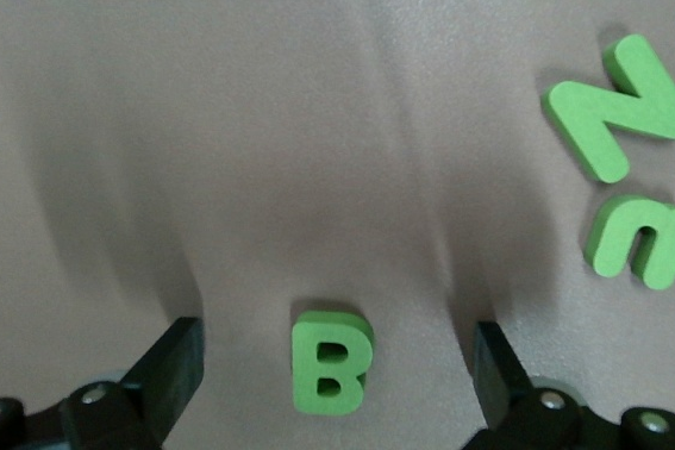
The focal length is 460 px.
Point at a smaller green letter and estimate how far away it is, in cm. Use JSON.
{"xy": [333, 342], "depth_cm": 14.7}
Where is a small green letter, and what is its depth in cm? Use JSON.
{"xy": [664, 226], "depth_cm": 12.7}
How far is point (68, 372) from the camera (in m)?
0.16
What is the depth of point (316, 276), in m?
0.14
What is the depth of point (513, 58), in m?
0.13
